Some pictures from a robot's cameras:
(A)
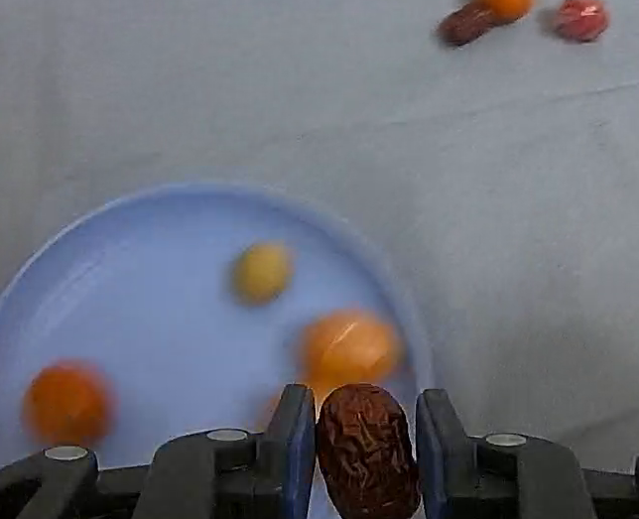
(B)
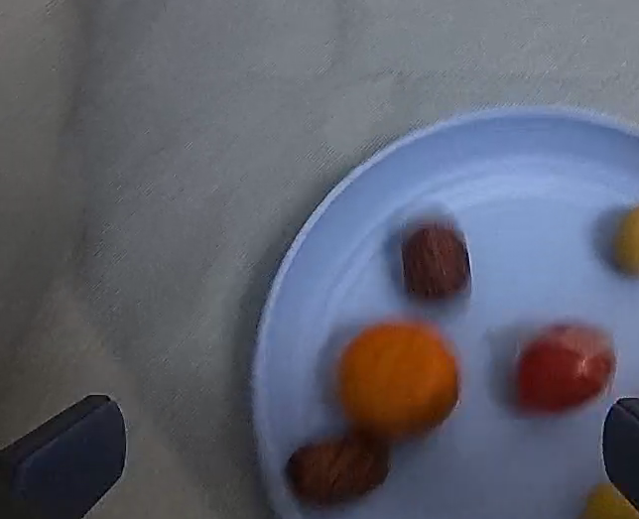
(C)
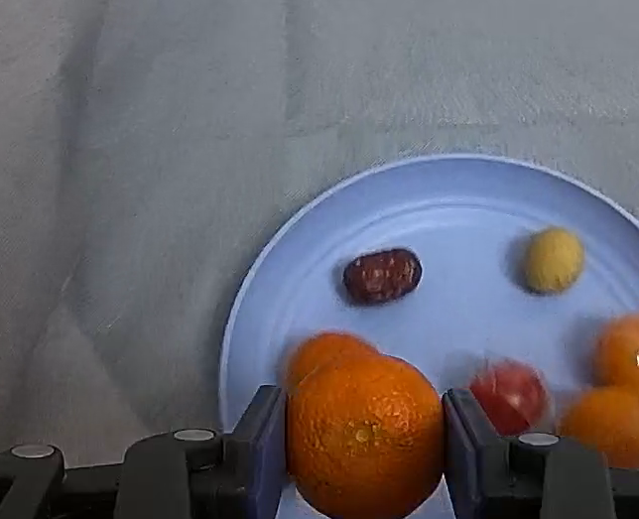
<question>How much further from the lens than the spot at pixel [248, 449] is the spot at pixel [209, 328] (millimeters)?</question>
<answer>198</answer>
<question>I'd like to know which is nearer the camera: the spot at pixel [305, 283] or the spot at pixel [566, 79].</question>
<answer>spot at pixel [305, 283]</answer>
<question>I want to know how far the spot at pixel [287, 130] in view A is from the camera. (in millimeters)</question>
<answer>401</answer>
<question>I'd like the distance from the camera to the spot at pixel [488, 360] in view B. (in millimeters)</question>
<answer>242</answer>
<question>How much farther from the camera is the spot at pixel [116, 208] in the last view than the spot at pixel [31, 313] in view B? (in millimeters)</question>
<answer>129</answer>
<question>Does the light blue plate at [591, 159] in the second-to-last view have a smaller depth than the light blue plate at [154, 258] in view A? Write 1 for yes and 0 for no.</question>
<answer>1</answer>
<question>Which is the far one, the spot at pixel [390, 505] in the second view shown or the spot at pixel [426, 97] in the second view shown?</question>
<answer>spot at pixel [426, 97] in the second view shown</answer>
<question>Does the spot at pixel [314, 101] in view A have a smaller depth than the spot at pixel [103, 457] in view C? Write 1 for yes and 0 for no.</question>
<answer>0</answer>
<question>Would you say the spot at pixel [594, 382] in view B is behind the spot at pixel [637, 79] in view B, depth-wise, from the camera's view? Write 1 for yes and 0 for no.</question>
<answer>0</answer>
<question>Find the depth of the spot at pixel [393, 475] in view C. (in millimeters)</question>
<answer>132</answer>
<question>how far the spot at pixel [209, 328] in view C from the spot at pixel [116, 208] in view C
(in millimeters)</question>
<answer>77</answer>
